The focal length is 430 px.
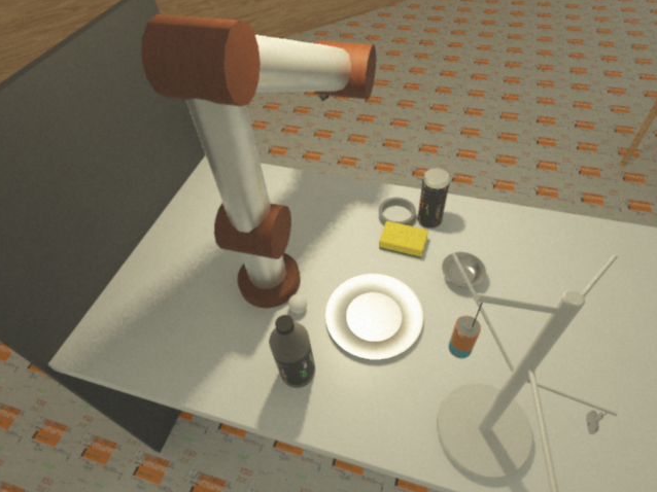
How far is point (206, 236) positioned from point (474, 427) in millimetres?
731

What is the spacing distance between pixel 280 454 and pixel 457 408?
780 mm

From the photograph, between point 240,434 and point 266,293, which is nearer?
point 266,293

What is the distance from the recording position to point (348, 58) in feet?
2.676

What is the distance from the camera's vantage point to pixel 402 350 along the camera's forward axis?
83.3 centimetres

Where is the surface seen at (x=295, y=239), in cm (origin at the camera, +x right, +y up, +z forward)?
(-8.1, 1.7, 105.0)

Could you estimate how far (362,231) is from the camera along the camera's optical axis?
41.42 inches

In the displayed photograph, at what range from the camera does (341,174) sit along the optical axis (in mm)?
2141

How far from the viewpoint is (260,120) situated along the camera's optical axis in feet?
8.128

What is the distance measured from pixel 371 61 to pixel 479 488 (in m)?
0.788

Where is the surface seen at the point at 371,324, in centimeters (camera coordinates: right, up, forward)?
(8.9, -16.2, 88.4)

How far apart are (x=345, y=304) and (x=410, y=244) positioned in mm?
207

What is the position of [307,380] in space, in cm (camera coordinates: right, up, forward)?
(-3.9, -25.0, 80.4)

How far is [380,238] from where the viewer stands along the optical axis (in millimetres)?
995

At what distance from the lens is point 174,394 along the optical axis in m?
0.823

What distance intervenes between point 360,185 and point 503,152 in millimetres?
1331

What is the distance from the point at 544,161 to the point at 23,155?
2.118 meters

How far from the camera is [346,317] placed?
35.37 inches

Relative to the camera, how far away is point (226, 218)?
2.580 ft
